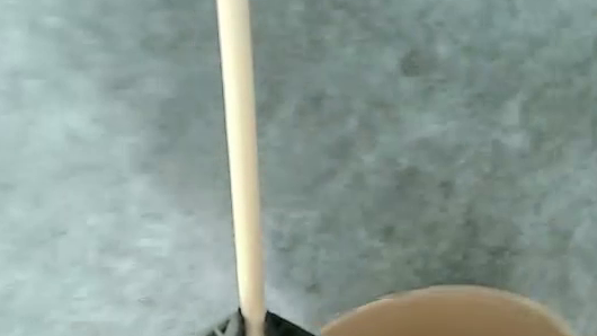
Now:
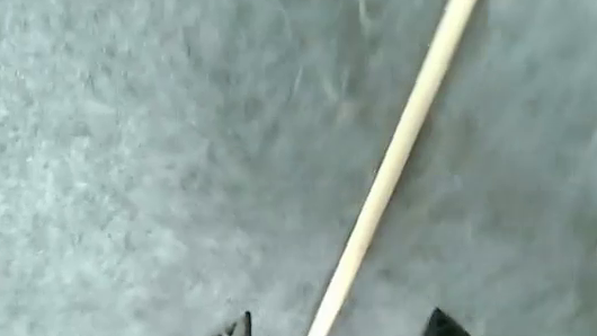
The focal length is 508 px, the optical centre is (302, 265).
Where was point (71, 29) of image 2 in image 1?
out of view
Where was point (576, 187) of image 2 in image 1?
out of view
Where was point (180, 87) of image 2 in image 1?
out of view
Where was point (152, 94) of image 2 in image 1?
out of view
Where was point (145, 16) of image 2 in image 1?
out of view
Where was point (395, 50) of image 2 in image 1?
out of view
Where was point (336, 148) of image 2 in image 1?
out of view
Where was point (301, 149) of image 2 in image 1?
out of view
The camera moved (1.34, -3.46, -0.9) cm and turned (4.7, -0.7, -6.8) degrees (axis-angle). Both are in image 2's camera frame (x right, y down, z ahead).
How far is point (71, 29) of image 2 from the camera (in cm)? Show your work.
In image 1: out of view, so can't triangulate
Depth ≈ 16.3 cm
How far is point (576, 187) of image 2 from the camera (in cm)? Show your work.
In image 1: out of view, so can't triangulate
Depth ≈ 13.6 cm
